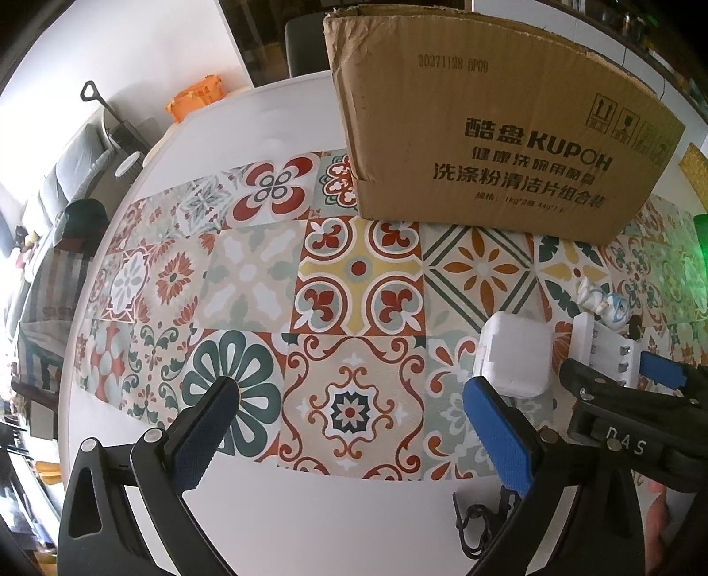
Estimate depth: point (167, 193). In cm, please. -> 29.1 centimetres.
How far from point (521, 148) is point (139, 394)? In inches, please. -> 13.5 inches.
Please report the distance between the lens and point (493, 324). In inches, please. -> 5.4 inches.
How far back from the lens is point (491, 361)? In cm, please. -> 12.7 centimetres.
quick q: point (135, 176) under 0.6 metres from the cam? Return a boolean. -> False
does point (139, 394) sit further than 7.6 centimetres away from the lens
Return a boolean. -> True
